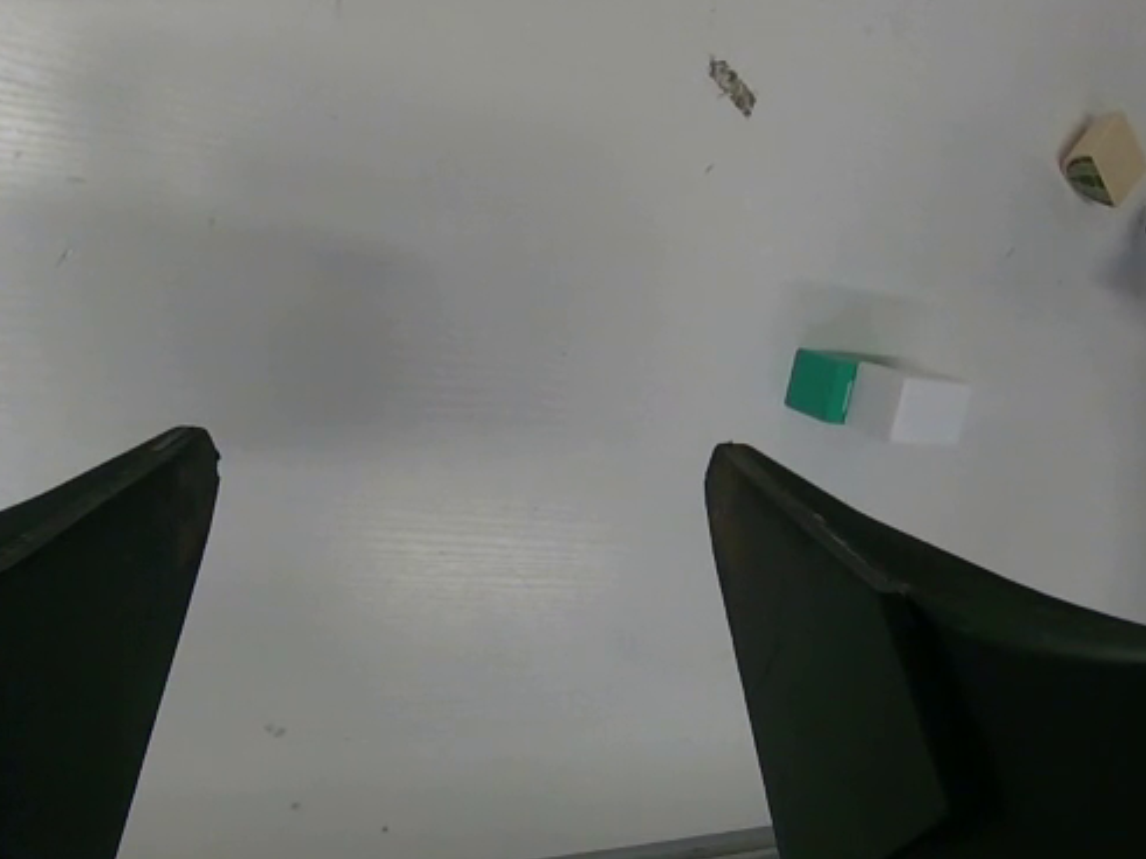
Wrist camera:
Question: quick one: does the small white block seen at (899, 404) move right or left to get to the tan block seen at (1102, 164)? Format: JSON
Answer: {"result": "right"}

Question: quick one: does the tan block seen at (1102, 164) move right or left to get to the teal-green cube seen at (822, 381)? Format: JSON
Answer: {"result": "left"}

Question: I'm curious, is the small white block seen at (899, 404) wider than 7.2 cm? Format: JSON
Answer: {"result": false}

